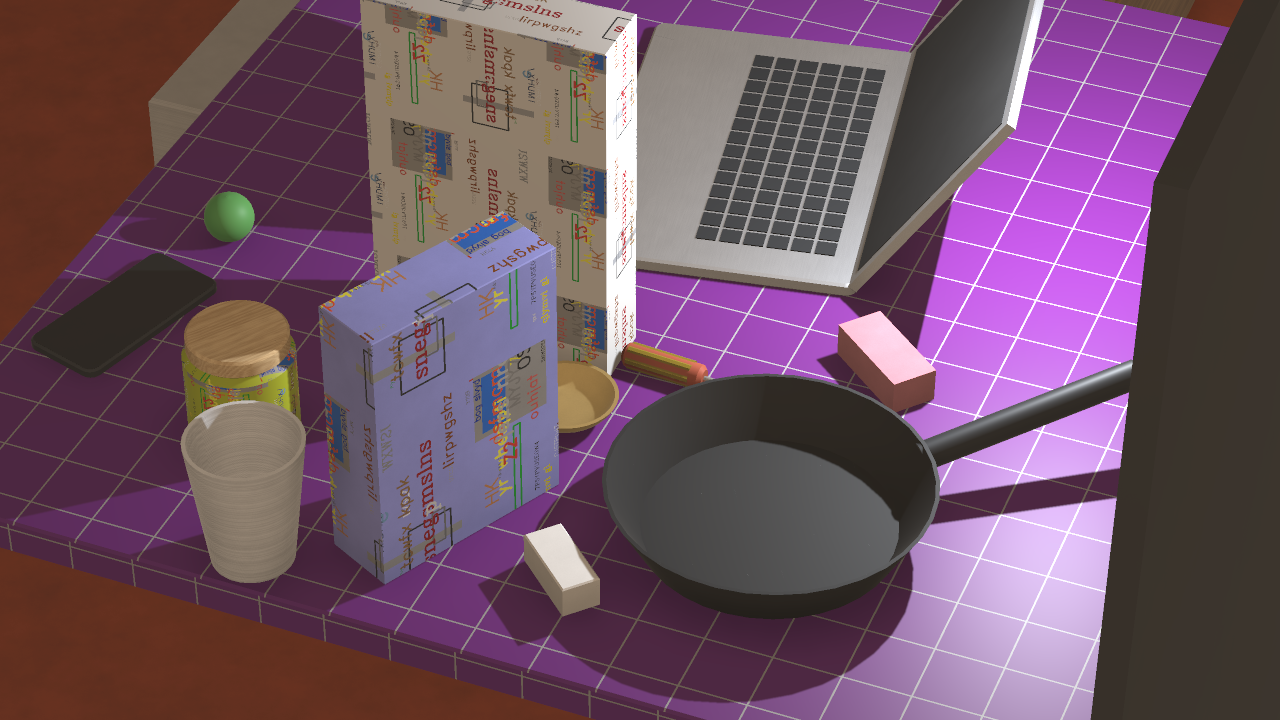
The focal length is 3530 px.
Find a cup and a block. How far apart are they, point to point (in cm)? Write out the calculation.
Cup: pixel (247, 486), depth ≈ 241.0 cm
Block: pixel (562, 569), depth ≈ 245.6 cm
Gap across the image ≈ 22.2 cm
Depth gap = 245.6 − 241.0 = 4.6 cm
Total distance = √(gap across the image² + depth gap²) = √(22.2² + 4.6²) = 22.7 cm
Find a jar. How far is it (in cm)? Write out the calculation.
Position in the image: (239, 358)
Opposite edges: (182, 366), (296, 358)
Span in pixels = √((296 − 182)² + (366 − 358)²) = 114 px
True span ≈ 8.3 cm
Distance from the camera = focal length × true span / span in pixels = 3530 × 8.3 / 114 = 257.0 cm
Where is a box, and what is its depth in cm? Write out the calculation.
Position in the image: (511, 143)
Opposite edges: (370, 188), (635, 188)
Span in pixels = 635 − 370 = 265 px
True span ≈ 20.2 cm
Distance from the camera = focal length × true span / span in pixels = 3530 × 20.2 / 265 = 269.1 cm
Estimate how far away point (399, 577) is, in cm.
248.8
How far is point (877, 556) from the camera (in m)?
2.501
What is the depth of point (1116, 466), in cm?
258.4
